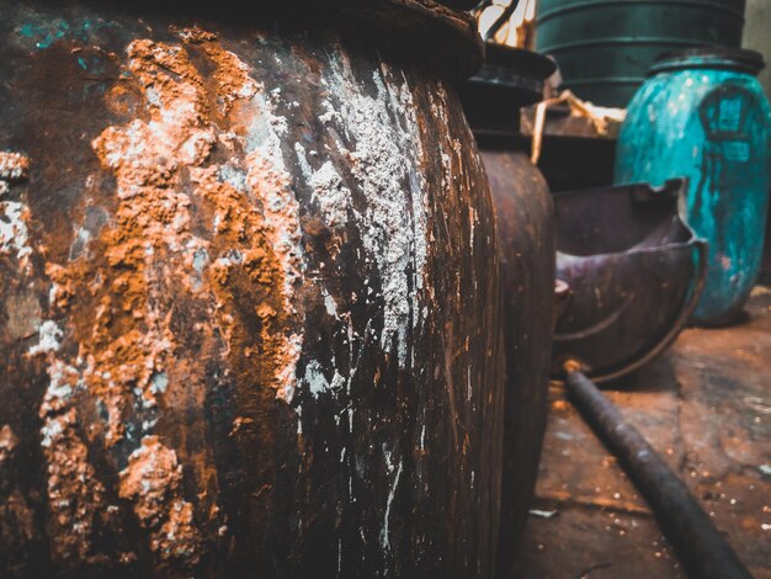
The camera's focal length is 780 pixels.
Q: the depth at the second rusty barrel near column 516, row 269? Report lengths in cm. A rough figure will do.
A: The second rusty barrel near column 516, row 269 sits about 116 centimetres away.
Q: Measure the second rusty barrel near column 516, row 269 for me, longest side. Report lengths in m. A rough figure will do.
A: That's around 0.80 metres.
